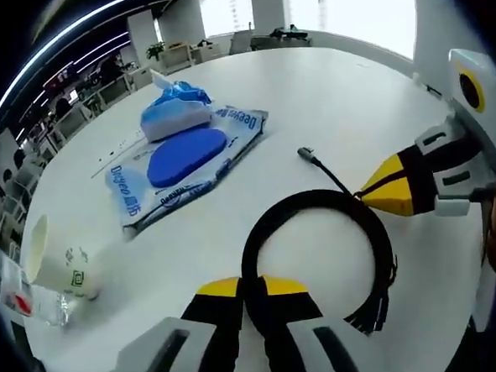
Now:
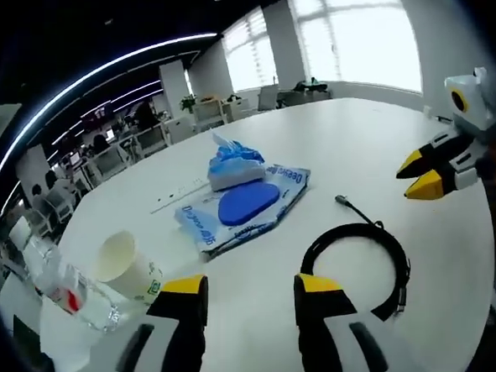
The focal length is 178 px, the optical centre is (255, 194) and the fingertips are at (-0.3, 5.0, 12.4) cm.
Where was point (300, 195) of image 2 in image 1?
[251, 144]
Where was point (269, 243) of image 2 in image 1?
[205, 210]
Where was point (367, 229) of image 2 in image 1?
[341, 200]
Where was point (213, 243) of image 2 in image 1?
[137, 214]
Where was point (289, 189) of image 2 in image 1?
[239, 136]
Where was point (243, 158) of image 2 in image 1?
[183, 99]
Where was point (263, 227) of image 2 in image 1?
[197, 190]
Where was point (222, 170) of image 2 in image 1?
[157, 116]
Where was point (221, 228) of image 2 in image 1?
[149, 193]
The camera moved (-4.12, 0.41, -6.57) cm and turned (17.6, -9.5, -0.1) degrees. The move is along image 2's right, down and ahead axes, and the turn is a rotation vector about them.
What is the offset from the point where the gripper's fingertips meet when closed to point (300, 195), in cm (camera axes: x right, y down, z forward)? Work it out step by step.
Match in image 1: (251, 144)
Lens distortion: small
Corrected for the turn = (251, 144) rotated by (-17.6, 9.5, 0.1) degrees = (281, 200)
Parallax in x = 281 − 300 = -19 px
Pixels from centre = 281 − 255 = 26 px
Depth = (focal length × move right − pixels from centre × move ahead) ÷ parallax = (178 × (-4.12) − 26 × (-6.57)) ÷ (-19) = (-733.36 − (-170.82)) ÷ (-19) = -562.54 ÷ (-19) = 29.6 cm
Right of the camera = (x − centre x) × depth ÷ focal length = (300 − 255) × 29.6 ÷ 178 = 7.5 cm
Down from the camera = (y − centre y) × depth ÷ focal length = (195 − 194) × 29.6 ÷ 178 = 0.2 cm
From the fingertips = (right, down, depth) − fingertips = (7.5, 0.2, 29.6) − (-0.3, 5.0, 12.4) = (7.8, -4.8, 17.2) cm
If I closed now, would that point be between the fingertips? no
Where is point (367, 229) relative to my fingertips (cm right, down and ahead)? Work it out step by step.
Match in image 1: (341, 200)
Lens distortion: too large to triangulate
Estimated depth ≈ 19.6 cm
Right of the camera ≈ 14.6 cm
Down from the camera ≈ 4.6 cm
From the fingertips = (right, down, depth) − fingertips = (14.6, 4.6, 19.6) − (-0.3, 5.0, 12.4) = (14.9, -0.4, 7.2) cm
If I closed now, would that point be between the fingertips? no
